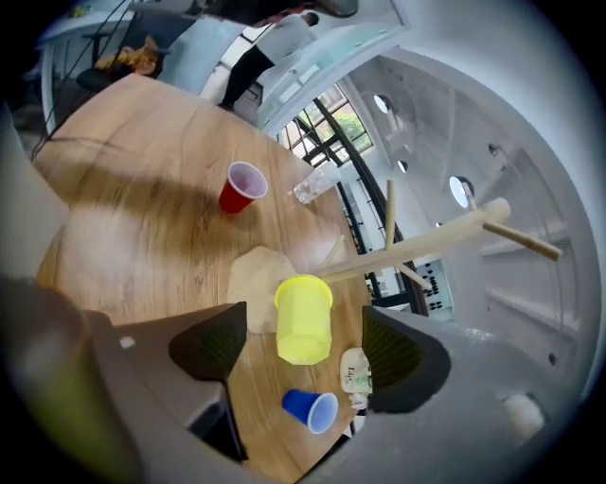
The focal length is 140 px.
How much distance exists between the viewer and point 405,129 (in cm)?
291.1

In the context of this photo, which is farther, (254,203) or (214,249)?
(254,203)

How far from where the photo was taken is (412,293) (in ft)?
1.956

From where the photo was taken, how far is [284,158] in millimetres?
496

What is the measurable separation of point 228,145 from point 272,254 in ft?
1.002

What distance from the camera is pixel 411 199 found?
521.9 centimetres

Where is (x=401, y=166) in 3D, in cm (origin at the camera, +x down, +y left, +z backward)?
(-270.5, -379.6, -456.9)

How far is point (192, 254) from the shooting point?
180 mm

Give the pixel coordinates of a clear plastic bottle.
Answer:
(317,186)

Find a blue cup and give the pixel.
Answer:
[310, 409]

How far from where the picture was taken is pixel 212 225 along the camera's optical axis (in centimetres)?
22.0

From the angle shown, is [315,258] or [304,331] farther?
[315,258]

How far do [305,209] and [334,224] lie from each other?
19.0 centimetres

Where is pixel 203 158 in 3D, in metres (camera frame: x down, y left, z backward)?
(-0.166, 0.212, -0.243)

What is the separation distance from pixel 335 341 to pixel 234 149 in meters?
0.576

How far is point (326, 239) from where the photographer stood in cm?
49.6

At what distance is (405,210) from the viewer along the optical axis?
538.7 cm

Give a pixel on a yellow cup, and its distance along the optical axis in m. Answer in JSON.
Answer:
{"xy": [303, 322], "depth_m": 0.109}

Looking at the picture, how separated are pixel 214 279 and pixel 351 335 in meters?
0.431

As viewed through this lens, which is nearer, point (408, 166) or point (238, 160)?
point (238, 160)

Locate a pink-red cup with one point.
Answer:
(241, 186)
